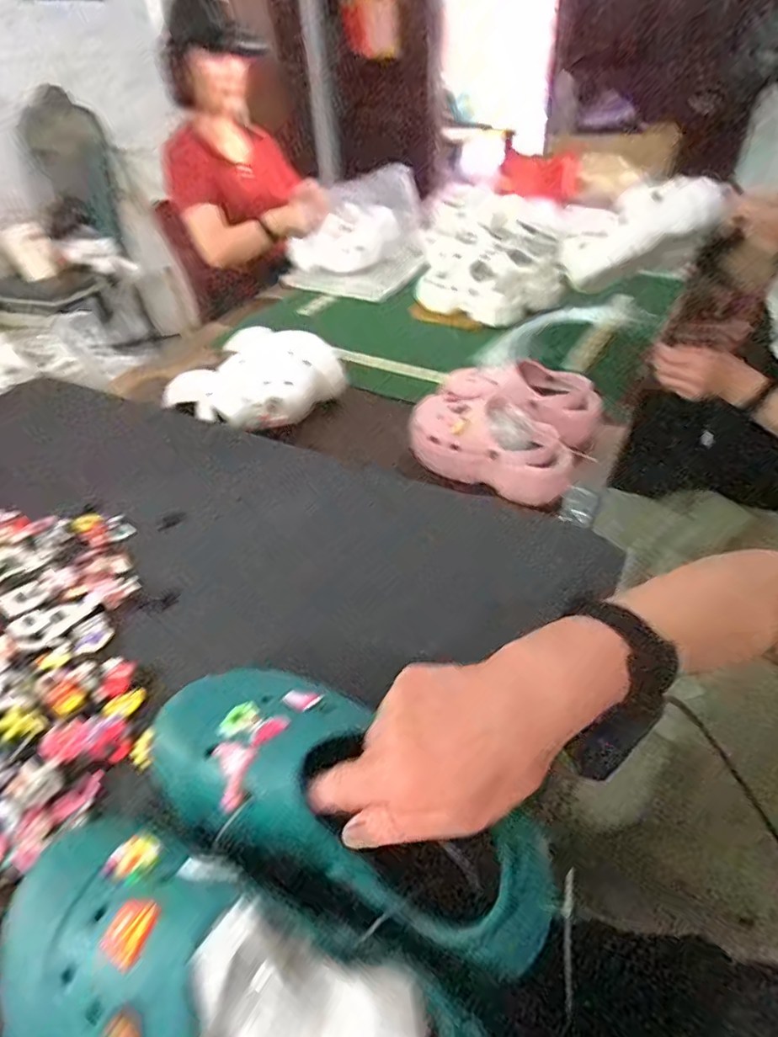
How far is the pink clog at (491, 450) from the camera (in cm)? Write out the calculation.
Edges: (410, 415), (573, 473)
Physical size ≈ 25.7 cm
Size in the image = √((573 − 410)² + (473 − 415)²) = 173 px
Focal length ≈ 550 px
Distance = focal length × physical size / size in the image = 550 × 25.7 / 173 = 81.7 cm
